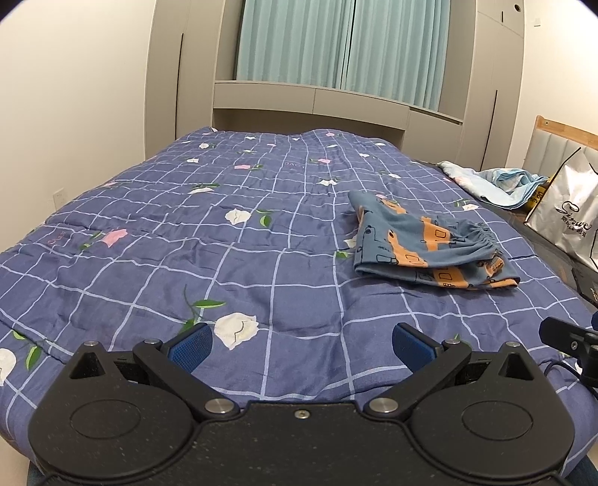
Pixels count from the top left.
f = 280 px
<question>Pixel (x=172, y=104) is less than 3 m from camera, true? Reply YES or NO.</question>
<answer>YES</answer>
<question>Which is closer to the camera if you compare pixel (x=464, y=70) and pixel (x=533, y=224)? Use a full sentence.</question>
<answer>Of pixel (x=464, y=70) and pixel (x=533, y=224), the one in front from the camera's view is pixel (x=533, y=224).</answer>
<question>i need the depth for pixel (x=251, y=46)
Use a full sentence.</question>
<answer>By my estimate, pixel (x=251, y=46) is 1.79 m from the camera.</answer>
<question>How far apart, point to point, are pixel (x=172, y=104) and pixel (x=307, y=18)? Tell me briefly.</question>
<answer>Straight-line distance, pixel (x=172, y=104) to pixel (x=307, y=18): 1.30 m.</answer>
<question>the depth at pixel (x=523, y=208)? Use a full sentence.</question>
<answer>By my estimate, pixel (x=523, y=208) is 0.87 m from the camera.</answer>
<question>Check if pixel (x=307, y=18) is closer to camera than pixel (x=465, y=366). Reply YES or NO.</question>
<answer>NO</answer>
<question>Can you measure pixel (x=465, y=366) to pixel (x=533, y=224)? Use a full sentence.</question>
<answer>A string stretched from pixel (x=465, y=366) to pixel (x=533, y=224) would measure 0.97 m.</answer>
